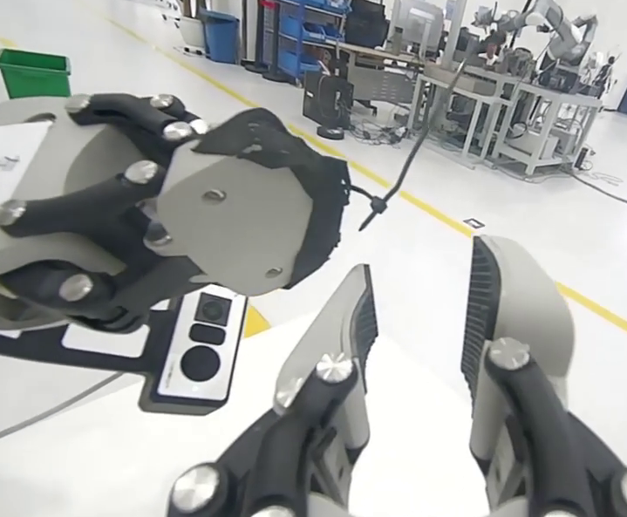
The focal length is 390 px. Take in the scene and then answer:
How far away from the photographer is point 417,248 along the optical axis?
211.9 cm

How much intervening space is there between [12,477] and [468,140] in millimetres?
3838

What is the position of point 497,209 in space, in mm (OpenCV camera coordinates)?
(1383, -371, 2688)

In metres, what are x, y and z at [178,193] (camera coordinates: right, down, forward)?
(-0.032, -0.016, 0.112)

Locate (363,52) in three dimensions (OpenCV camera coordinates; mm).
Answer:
(502, -1947, 3710)

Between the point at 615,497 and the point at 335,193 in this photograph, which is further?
the point at 335,193

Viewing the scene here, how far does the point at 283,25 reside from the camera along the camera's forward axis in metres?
4.778

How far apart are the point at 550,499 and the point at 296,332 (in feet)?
1.580

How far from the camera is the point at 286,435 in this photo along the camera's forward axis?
72 millimetres

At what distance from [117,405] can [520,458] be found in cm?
43.0

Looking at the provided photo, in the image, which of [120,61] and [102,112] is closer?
[102,112]

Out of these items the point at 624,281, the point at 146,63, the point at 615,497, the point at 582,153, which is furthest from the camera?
the point at 146,63

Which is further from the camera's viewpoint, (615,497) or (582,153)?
(582,153)

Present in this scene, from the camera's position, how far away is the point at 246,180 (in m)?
0.114

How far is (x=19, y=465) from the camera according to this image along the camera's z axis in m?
0.375

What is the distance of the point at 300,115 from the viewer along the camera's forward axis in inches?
159.36

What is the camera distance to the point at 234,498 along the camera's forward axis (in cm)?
7.0

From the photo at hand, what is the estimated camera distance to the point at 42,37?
4.390 meters

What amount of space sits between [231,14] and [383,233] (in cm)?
414.2

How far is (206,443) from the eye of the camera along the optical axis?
39.3 centimetres

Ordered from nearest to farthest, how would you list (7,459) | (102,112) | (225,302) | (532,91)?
(102,112), (225,302), (7,459), (532,91)

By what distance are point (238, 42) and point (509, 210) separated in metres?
3.994

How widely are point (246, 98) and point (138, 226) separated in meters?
4.401
